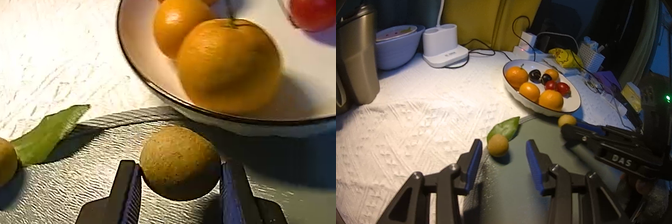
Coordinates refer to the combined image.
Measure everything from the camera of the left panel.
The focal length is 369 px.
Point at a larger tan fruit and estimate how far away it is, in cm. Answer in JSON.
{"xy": [180, 169], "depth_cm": 11.2}
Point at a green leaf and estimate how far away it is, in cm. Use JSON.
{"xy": [50, 140], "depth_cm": 17.2}
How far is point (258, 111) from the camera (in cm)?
15.0
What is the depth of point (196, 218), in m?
0.136
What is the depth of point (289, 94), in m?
0.162
